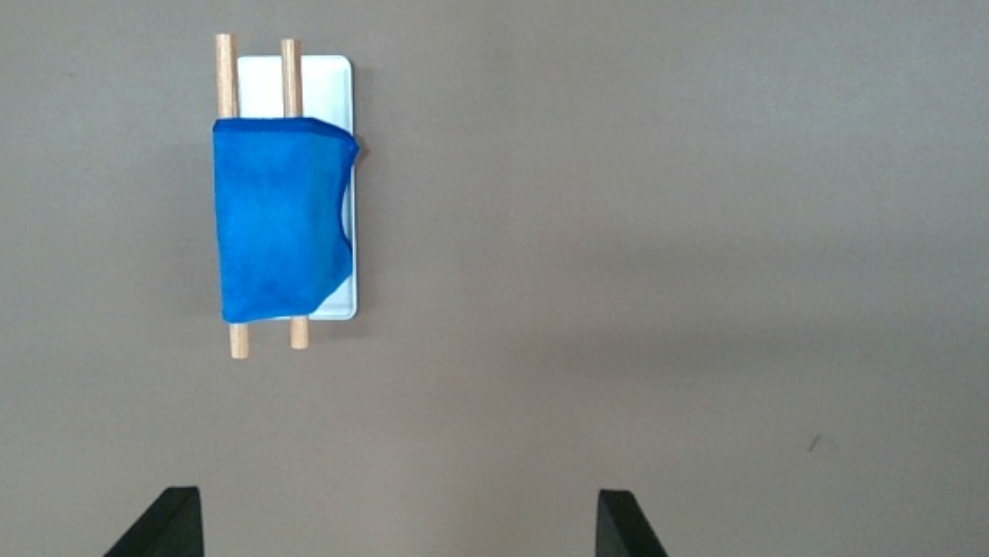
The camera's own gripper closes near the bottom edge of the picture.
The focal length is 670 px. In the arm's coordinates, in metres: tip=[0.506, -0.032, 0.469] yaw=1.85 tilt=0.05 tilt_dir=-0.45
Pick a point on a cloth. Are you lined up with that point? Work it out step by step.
Cloth: pixel (280, 170)
Going straight down, the gripper lands at: (446, 280)
Error right in the image ~ -0.120 m
Error up in the image ~ 0.102 m
Image right, in the arm's axes = (cos(yaw), sin(yaw)) = (cos(1.85), sin(1.85)) = (-0.276, 0.961)
Image up, in the arm's axes = (-sin(yaw), cos(yaw)) = (-0.961, -0.276)
Move = error right * image right + error up * image up = -0.120 * (-0.276, 0.961) + 0.102 * (-0.961, -0.276) = (-0.065, -0.143) m
Target = tip + move = (0.506, -0.032) + (-0.065, -0.143) = (0.441, -0.175) m
Length of the move = sqrt((-0.065)**2 + (-0.143)**2) = 0.157 m
Lined up (within 0.02 m)? 0.157 >= 0.02, so no
